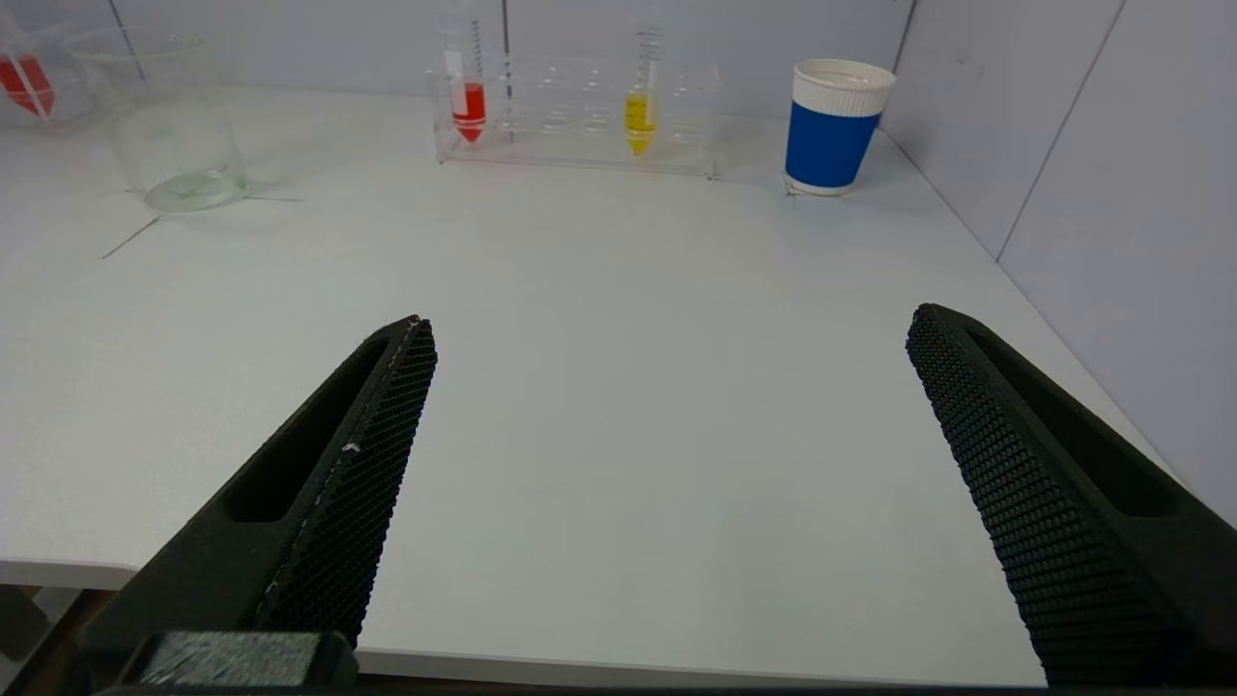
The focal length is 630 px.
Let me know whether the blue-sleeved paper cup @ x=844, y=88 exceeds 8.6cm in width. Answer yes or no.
no
